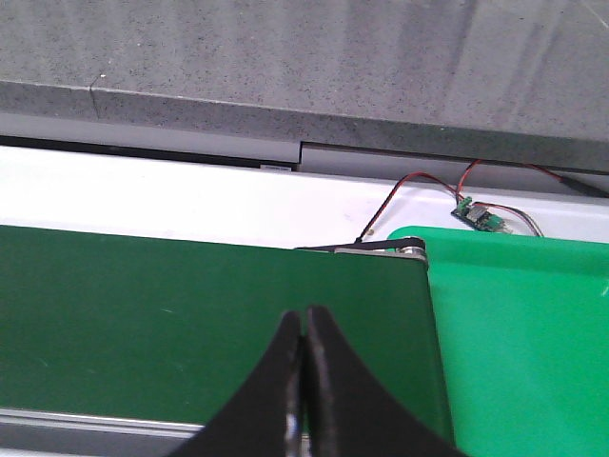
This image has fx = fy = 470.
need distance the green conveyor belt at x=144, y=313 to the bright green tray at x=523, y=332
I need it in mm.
324
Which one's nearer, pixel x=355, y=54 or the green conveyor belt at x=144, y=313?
green conveyor belt at x=144, y=313
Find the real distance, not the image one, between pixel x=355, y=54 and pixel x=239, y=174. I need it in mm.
217
